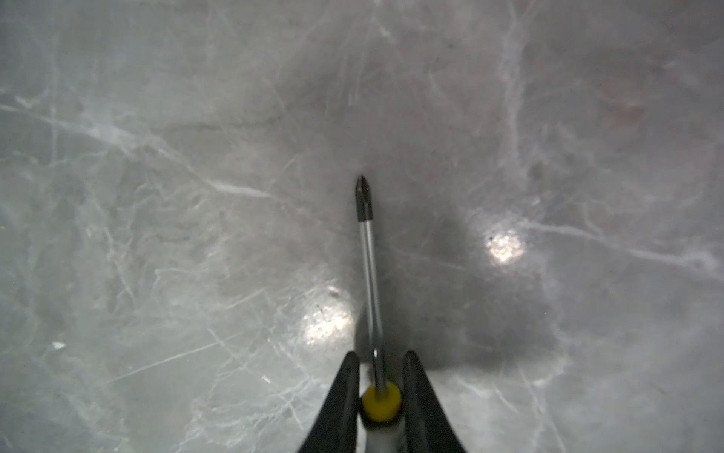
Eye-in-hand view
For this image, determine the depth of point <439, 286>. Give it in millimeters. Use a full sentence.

In this image, the depth of point <439, 286> is roughly 84 mm.

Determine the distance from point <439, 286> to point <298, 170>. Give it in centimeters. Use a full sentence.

The straight-line distance between point <439, 286> and point <298, 170> is 5.7 cm.

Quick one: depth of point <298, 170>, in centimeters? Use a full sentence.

Looking through the camera, point <298, 170> is about 7.9 cm away.

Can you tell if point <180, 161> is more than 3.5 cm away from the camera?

Yes.

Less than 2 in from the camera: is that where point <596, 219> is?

No.

